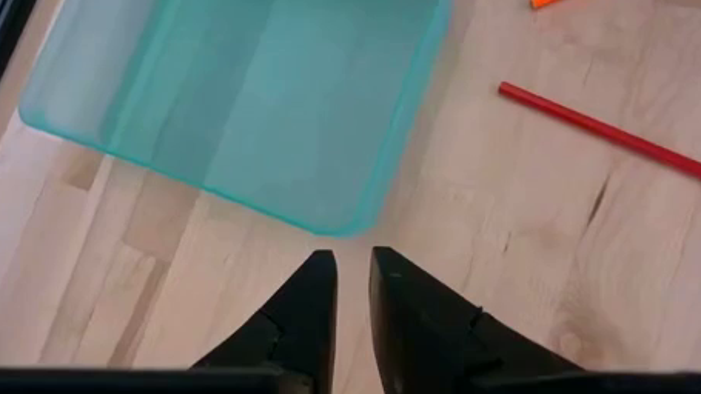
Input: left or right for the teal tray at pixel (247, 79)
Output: That's left.
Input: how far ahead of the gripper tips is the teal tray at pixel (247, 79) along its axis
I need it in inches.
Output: Approximately 10.8 in.
